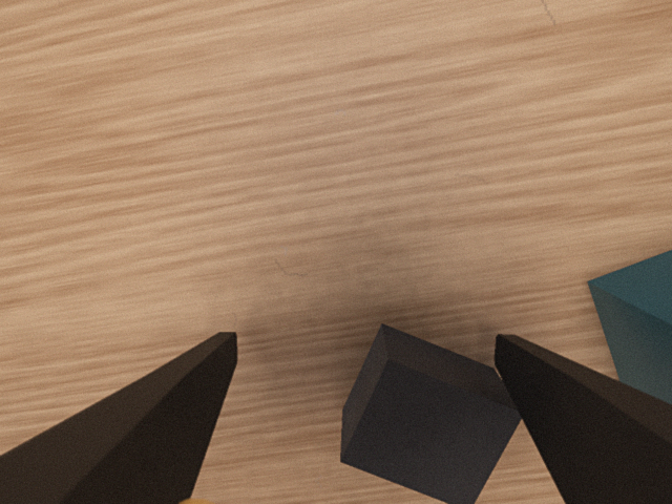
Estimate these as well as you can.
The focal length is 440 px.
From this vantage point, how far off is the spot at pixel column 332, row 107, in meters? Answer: 0.114 meters
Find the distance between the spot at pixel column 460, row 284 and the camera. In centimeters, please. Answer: 12.3 centimeters
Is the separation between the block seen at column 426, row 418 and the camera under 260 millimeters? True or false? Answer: true
